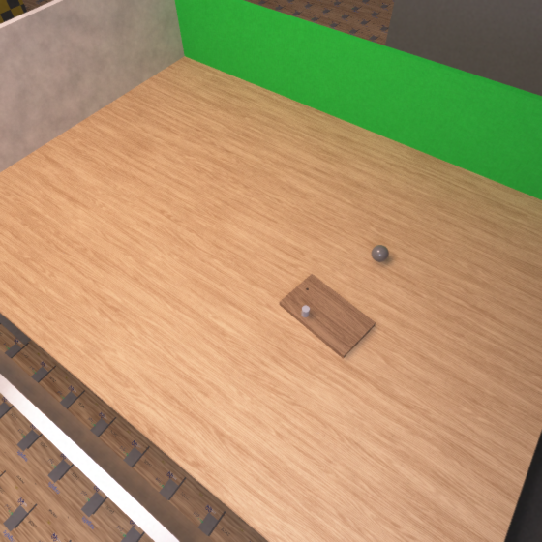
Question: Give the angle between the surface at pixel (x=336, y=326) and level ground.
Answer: Roughly 0 degrees.

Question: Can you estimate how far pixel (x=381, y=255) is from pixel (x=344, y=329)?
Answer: Roughly 21.9 cm.

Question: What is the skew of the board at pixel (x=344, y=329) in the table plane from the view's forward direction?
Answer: Roughly 44 degrees.

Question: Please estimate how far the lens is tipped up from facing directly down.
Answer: Roughly 35 degrees.

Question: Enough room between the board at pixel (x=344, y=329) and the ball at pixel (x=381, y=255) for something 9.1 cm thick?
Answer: Yes.

